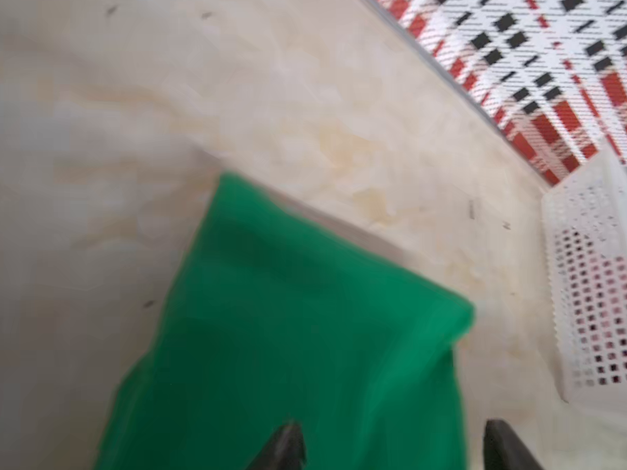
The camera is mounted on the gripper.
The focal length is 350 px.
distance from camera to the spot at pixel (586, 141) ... 509 millimeters
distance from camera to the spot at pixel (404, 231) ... 262 millimeters
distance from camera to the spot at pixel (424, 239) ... 275 millimeters
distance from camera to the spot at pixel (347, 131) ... 260 millimeters
